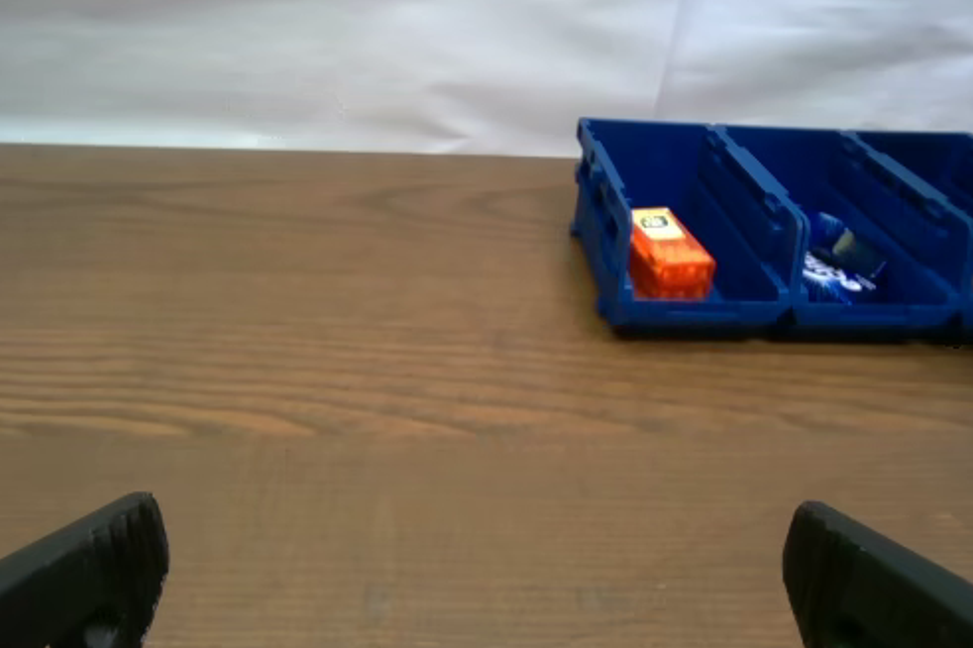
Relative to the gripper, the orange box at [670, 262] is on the right.
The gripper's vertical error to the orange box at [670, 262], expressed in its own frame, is 72 mm down.
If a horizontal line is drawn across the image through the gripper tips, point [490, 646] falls below it.
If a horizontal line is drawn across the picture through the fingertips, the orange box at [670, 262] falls above it.
